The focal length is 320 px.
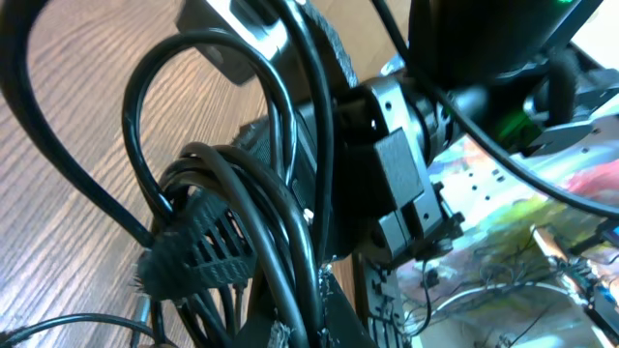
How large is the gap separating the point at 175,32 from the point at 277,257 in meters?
0.63

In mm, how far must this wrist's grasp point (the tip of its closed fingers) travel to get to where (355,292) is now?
389

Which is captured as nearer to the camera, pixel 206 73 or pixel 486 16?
pixel 486 16

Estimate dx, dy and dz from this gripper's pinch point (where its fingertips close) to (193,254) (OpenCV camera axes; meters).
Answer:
(-0.041, -0.005, 0.017)

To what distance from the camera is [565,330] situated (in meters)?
1.19

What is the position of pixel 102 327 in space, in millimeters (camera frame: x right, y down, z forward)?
(-173, 127, 258)

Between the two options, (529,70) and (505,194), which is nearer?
(529,70)

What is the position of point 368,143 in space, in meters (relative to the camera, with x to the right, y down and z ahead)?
(0.021, -0.011, 0.116)

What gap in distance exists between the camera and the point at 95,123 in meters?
0.37

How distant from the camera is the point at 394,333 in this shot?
421mm

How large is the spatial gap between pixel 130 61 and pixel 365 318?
49.6 cm

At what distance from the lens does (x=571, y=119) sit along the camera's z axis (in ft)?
0.54

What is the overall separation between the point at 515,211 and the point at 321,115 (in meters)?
1.61

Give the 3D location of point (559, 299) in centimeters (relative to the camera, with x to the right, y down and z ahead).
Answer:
(94.6, 47.4, 118.1)

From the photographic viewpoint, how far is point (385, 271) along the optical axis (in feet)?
1.54

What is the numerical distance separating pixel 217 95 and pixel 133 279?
1.115 feet

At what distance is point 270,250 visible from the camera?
0.228ft

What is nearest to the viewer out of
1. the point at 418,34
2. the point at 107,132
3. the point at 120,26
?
the point at 418,34

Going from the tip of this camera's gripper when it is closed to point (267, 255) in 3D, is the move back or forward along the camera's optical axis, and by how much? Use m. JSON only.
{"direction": "back", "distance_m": 0.027}

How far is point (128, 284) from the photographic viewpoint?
0.944 feet

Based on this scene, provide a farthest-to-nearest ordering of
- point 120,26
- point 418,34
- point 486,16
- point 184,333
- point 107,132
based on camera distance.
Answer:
1. point 120,26
2. point 107,132
3. point 184,333
4. point 418,34
5. point 486,16

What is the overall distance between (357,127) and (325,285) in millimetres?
63

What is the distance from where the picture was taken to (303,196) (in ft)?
0.42

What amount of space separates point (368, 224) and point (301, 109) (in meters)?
0.05

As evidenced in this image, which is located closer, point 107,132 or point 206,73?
point 107,132

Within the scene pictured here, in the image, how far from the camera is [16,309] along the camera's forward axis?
0.23m

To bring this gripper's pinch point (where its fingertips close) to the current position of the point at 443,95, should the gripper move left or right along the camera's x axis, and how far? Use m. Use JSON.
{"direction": "right", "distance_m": 0.067}
